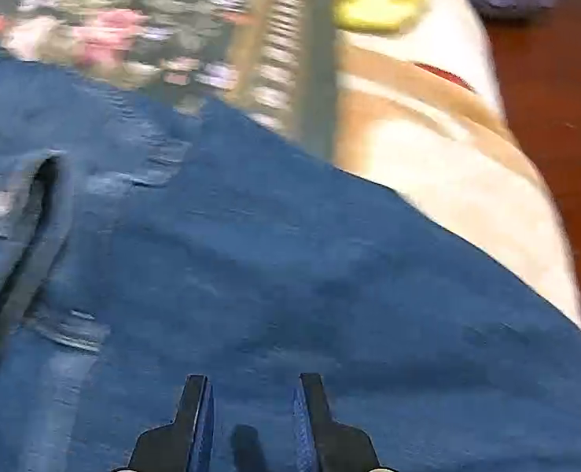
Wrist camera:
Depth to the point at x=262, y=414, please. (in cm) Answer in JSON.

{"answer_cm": 15.7}

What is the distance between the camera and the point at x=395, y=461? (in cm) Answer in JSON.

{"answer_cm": 15.7}

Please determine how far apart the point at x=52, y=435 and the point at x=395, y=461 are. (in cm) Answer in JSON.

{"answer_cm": 12.5}

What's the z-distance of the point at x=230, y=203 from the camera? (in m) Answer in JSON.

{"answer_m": 0.187}

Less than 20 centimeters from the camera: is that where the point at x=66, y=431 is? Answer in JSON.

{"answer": true}

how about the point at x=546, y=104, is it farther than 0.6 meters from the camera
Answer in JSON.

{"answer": true}

